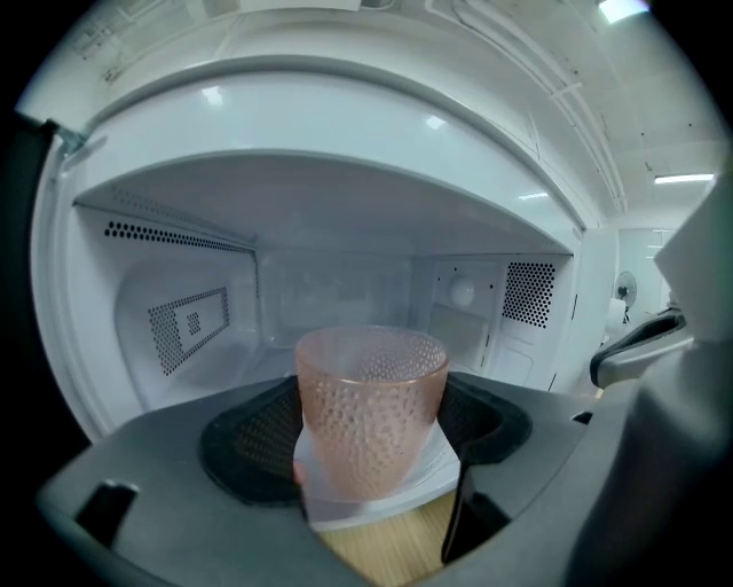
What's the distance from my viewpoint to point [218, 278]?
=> 0.169 m
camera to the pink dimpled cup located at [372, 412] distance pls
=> 0.054 m
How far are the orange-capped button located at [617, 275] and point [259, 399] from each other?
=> No orange-capped button in view, so I can't say.
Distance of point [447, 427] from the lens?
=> 0.066 m
